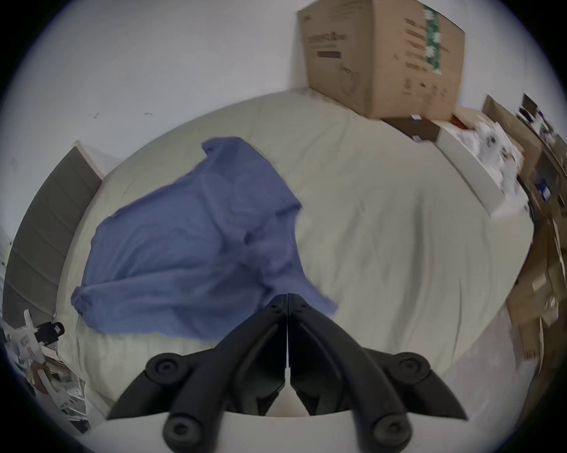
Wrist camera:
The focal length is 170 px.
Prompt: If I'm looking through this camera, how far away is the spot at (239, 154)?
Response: 37.8 cm.

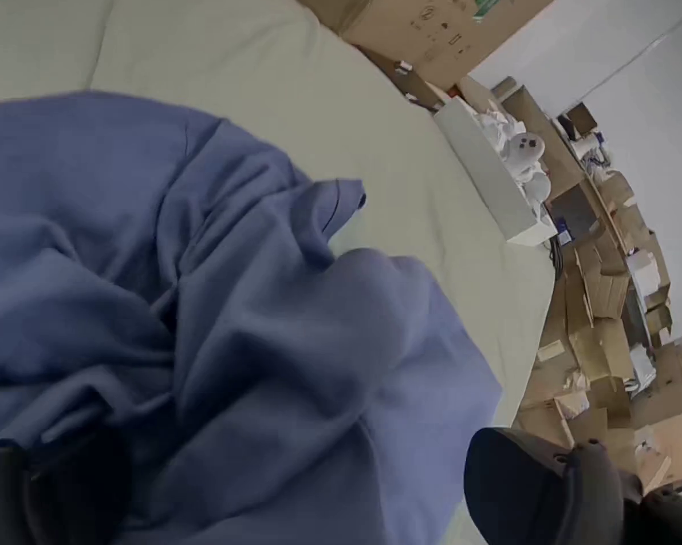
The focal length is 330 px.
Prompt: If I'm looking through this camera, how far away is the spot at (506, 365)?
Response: 29.4 cm.

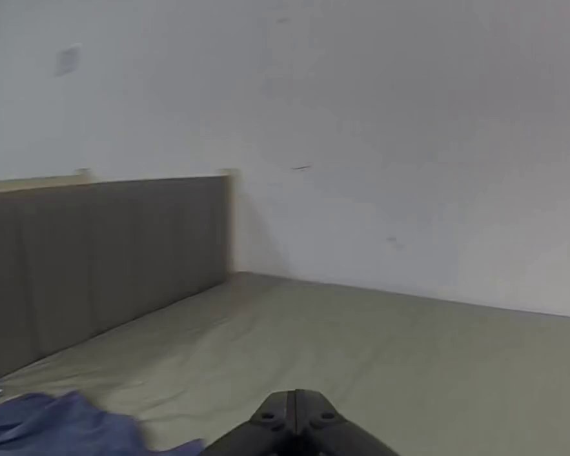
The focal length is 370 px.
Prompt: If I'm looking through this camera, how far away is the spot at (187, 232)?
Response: 106.5 cm.

